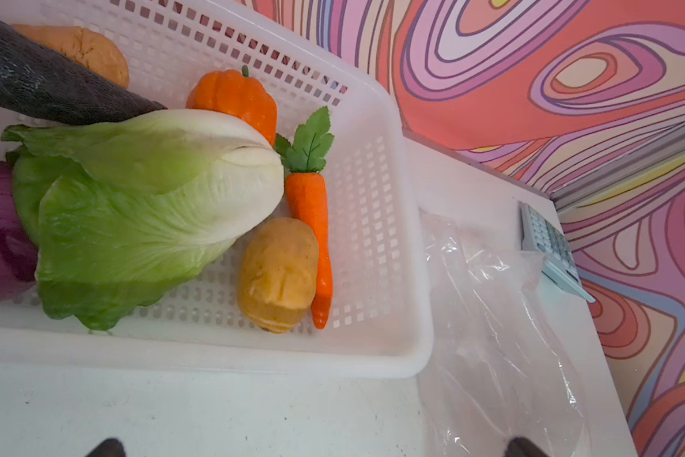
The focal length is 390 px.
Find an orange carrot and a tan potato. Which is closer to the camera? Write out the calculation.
Orange carrot: pixel (304, 153), depth ≈ 38.0 cm
Tan potato: pixel (277, 283), depth ≈ 28.9 cm
Depths: 28.9 < 38.0
Answer: tan potato
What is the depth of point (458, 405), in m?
0.427
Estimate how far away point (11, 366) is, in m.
0.240
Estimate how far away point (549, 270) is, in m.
0.603
